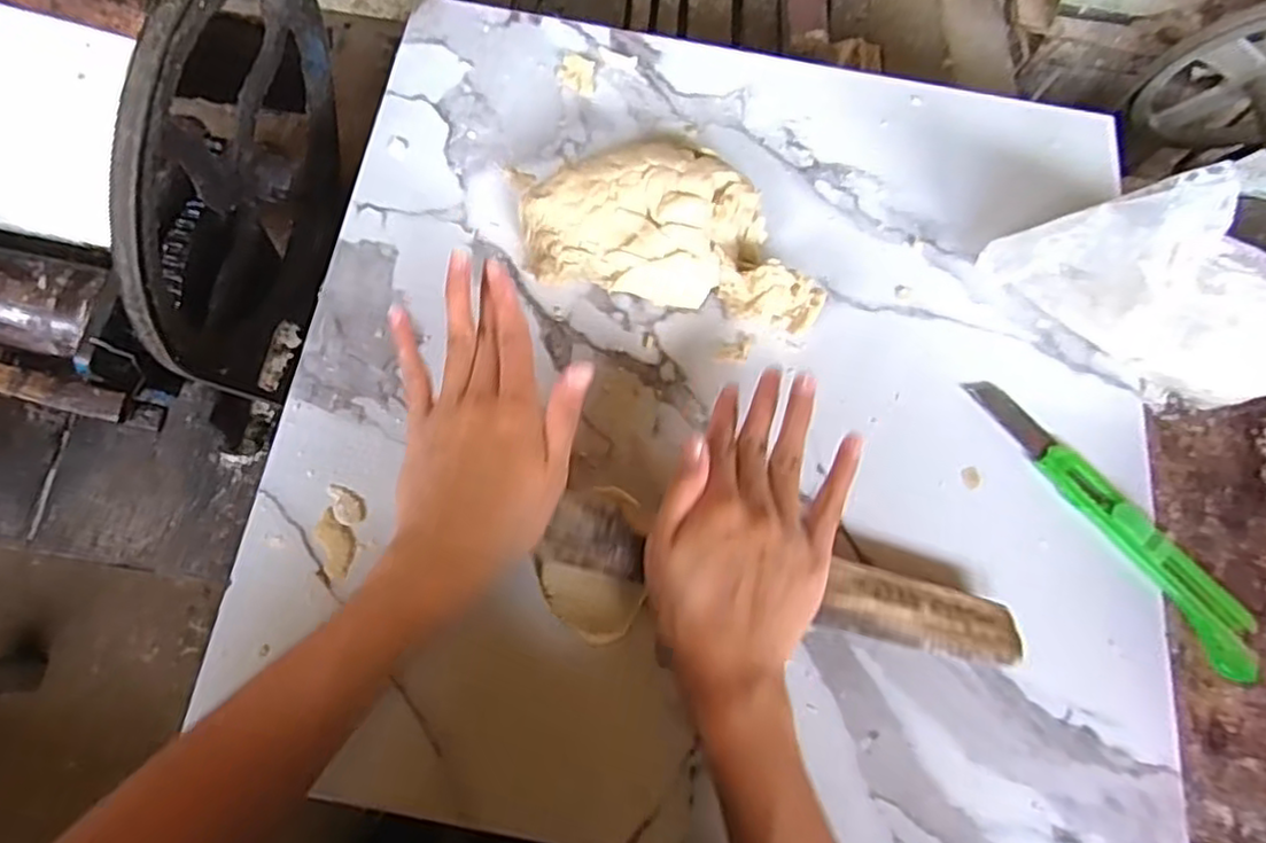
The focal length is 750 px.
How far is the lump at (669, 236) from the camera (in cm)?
44.6
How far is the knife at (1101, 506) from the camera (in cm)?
42.3
